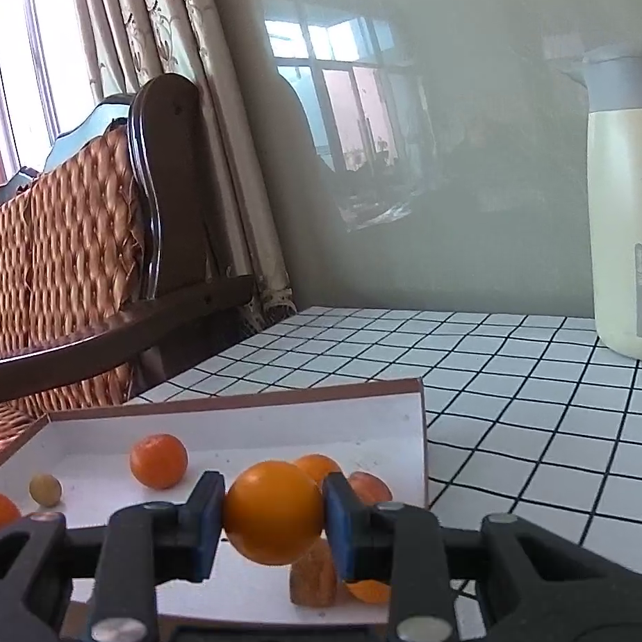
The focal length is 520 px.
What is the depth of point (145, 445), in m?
0.365
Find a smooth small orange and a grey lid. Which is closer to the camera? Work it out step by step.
Smooth small orange: at (272, 515), depth ~ 12.4 cm
Grey lid: at (624, 76), depth ~ 29.9 cm
Comparison: 12.4 < 29.9
Closer: smooth small orange
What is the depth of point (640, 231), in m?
0.333
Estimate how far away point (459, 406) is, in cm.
39.3
